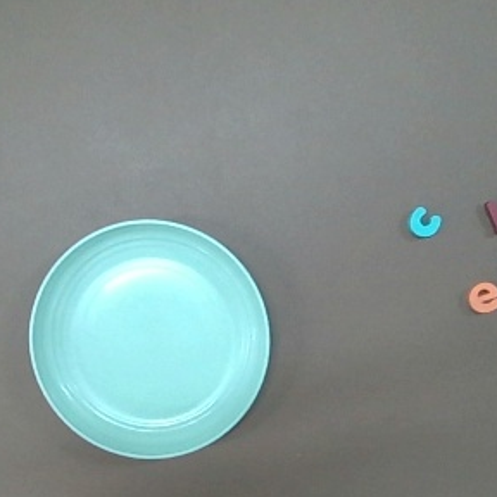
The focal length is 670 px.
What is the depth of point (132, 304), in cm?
56.4
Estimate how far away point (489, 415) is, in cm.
56.8
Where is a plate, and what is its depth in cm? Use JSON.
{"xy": [149, 328], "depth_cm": 56.6}
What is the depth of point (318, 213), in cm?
55.2
